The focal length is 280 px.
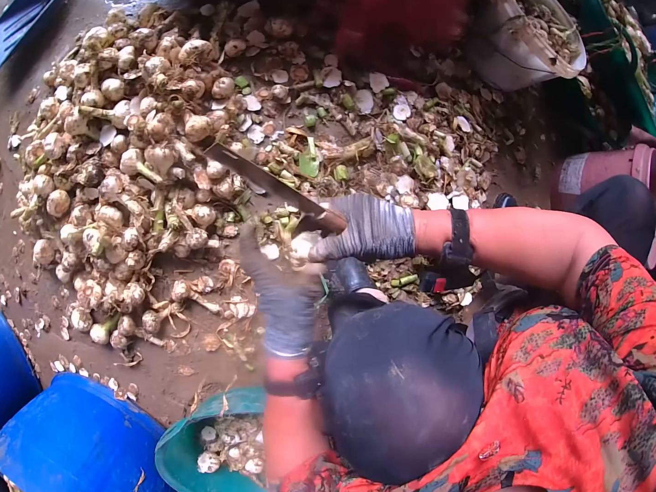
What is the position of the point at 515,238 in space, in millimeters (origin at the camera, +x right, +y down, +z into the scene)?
(208, -8, 262)

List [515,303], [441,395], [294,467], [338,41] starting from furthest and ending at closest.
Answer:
[338,41]
[515,303]
[294,467]
[441,395]

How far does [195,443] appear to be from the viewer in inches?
22.54

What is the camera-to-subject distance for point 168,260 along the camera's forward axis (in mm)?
535

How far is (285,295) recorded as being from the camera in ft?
0.980

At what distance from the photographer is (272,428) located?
0.977 ft

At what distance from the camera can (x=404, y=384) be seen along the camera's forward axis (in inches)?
6.48

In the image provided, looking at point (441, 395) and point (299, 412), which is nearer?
point (441, 395)

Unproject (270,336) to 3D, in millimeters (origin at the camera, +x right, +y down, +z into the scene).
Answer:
(-65, 105, 311)

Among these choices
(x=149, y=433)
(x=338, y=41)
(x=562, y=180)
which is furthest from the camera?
(x=562, y=180)

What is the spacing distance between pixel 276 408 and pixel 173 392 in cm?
45.8

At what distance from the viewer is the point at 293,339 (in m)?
0.298

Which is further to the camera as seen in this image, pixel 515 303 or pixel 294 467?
pixel 515 303

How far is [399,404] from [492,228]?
211 millimetres

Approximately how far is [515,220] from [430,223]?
0.333 ft

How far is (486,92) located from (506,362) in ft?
2.134

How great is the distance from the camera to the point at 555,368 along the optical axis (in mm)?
146

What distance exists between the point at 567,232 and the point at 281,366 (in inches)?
14.84

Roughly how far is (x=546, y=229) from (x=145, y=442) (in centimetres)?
90.8

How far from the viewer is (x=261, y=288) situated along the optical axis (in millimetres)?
317

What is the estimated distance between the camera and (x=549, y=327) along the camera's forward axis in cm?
18.2

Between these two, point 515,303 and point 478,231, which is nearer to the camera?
point 478,231

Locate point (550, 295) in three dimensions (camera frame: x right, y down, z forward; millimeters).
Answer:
(327, 70, 312)
